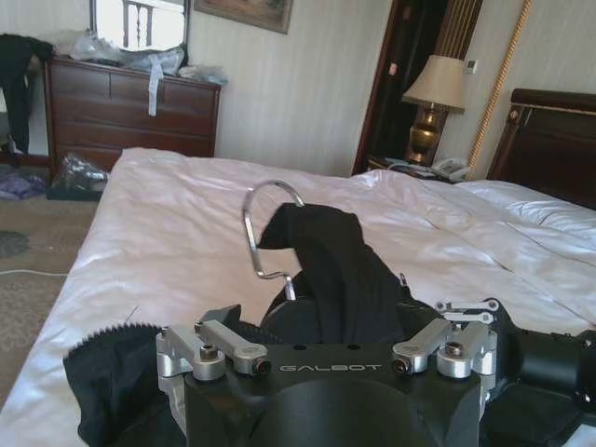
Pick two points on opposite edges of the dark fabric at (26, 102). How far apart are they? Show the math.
Physical size ≈ 67.1 cm
Endpoints: (26, 37), (26, 152)
Apparent size = 152 - 37 = 115 px
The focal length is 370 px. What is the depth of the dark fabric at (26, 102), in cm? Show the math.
Depth = focal length * physical size / apparent size = 370 * 67.1 / 115 = 215.9 cm
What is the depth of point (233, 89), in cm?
331.7
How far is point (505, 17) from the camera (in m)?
2.319
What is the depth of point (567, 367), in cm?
29.0
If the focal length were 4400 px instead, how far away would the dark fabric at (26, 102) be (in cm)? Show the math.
Depth = focal length * physical size / apparent size = 4400 * 67.1 / 115 = 2567.3 cm
